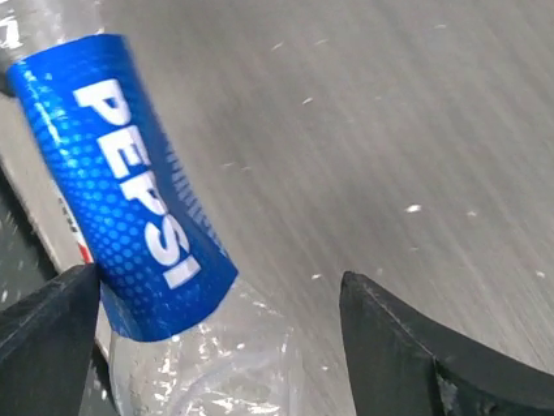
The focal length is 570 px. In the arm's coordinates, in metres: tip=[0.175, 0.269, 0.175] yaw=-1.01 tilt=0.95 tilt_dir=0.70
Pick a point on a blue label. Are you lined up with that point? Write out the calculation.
Blue label: pixel (168, 271)
Where the gripper would land if it went straight down: (215, 282)
Error right in the image ≈ -0.010 m
Error up in the image ≈ 0.003 m
Image right, in the arm's axes = (cos(yaw), sin(yaw)) = (cos(-1.01), sin(-1.01)) = (0.532, -0.847)
Image up, in the arm's axes = (-sin(yaw), cos(yaw)) = (0.847, 0.532)
Move = error right × image right + error up × image up = -0.010 × (0.532, -0.847) + 0.003 × (0.847, 0.532) = (-0.003, 0.010) m
Goal = tip + move = (0.175, 0.269) + (-0.003, 0.010) = (0.172, 0.279) m
Distance to move = √((-0.003)² + 0.010²) = 0.010 m
Lined up (within 0.02 m)? 0.010 < 0.02, so yes
